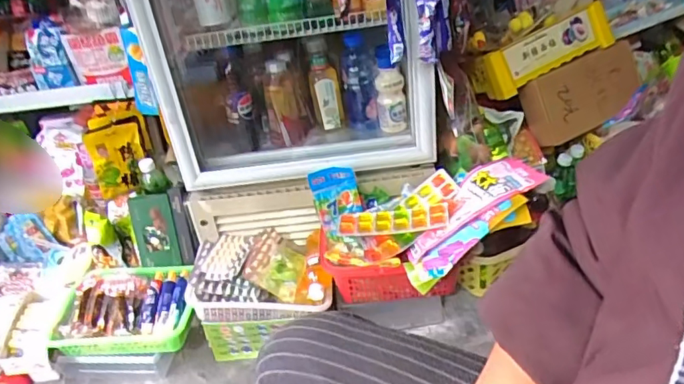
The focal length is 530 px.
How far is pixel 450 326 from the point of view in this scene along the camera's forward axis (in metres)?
1.053

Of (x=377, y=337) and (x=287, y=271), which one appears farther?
(x=287, y=271)

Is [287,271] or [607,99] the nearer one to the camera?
[287,271]

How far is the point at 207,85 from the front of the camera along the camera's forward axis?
3.562 feet

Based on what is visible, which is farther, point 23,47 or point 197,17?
point 23,47

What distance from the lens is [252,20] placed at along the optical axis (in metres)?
1.056

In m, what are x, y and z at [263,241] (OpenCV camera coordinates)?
(-0.159, 0.099, 1.071)

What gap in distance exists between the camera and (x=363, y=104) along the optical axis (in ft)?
3.652

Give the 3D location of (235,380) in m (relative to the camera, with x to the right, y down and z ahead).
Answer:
(-0.202, 0.359, 1.010)

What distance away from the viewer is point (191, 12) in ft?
3.235

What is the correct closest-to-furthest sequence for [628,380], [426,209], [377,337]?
[628,380] < [377,337] < [426,209]

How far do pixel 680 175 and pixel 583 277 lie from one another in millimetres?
128

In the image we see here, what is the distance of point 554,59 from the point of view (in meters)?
1.092

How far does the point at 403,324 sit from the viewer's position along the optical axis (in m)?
1.052

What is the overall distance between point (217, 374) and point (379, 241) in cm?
40.9

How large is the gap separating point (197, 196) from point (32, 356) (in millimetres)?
410

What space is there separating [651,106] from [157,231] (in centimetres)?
107.1

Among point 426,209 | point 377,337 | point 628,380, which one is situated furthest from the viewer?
point 426,209

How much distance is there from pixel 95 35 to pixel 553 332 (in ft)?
3.537

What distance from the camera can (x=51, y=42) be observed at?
3.588 feet

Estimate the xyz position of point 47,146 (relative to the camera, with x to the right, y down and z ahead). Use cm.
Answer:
(-68.5, -10.5, 123.3)

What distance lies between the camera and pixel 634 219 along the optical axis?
0.747 feet

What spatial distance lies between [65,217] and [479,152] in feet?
3.065
